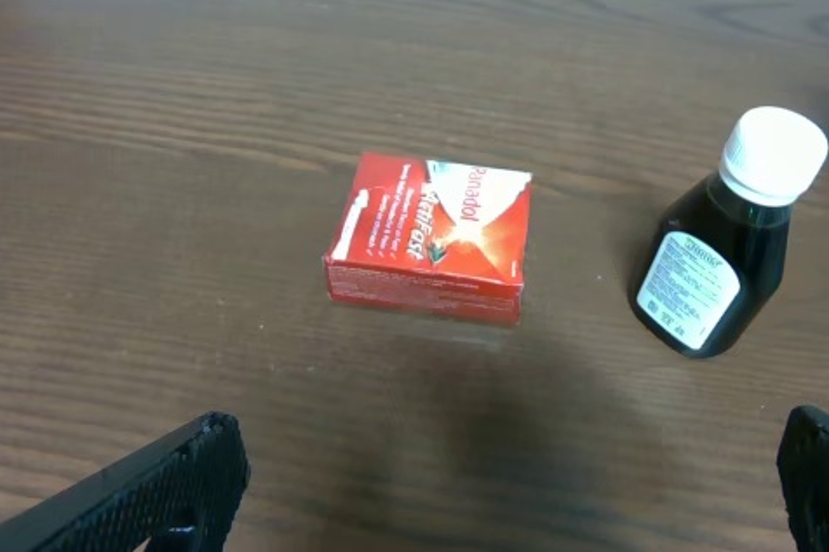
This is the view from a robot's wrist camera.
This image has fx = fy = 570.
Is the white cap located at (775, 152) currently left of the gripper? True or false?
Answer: False
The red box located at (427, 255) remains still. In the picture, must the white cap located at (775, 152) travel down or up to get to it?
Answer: down
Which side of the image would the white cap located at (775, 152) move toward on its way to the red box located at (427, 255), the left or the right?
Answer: left
